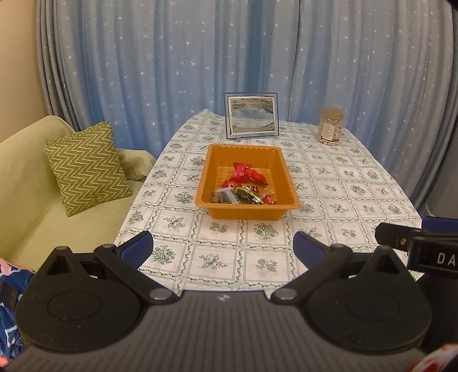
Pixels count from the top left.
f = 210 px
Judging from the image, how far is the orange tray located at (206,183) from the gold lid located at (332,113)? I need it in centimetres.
The distance is about 59cm.

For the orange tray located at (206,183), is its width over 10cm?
Yes.

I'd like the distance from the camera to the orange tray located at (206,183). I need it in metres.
Roughly 0.48m.

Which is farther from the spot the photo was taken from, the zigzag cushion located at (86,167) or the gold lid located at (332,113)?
Farther: the zigzag cushion

